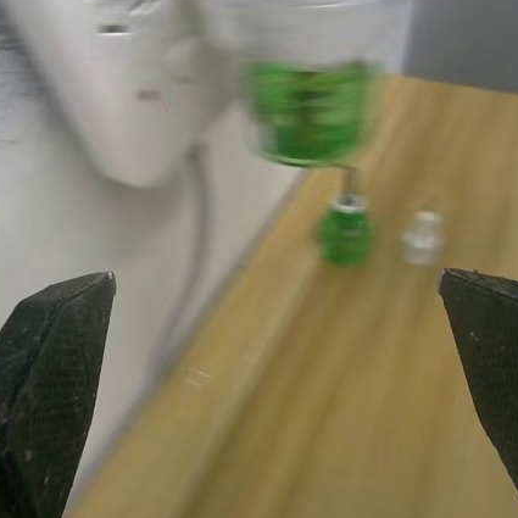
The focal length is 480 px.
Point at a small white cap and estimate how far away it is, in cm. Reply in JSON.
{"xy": [422, 239], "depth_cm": 37.3}
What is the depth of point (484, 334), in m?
0.09
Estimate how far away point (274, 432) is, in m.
0.31
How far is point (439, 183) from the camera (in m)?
0.45
